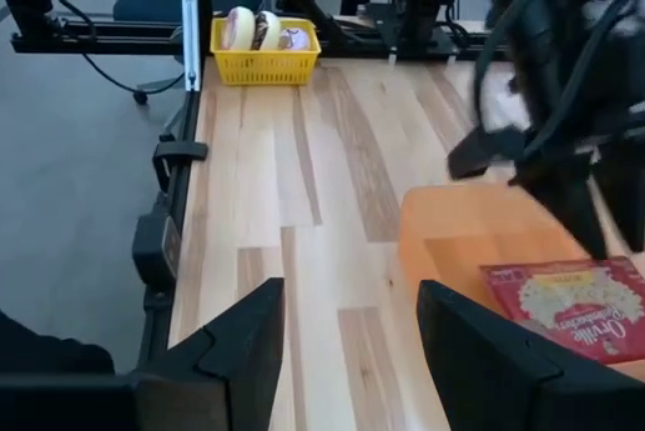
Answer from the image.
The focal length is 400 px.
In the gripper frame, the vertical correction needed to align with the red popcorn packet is 14 cm down.
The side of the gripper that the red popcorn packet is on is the right.
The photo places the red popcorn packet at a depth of 37 cm.
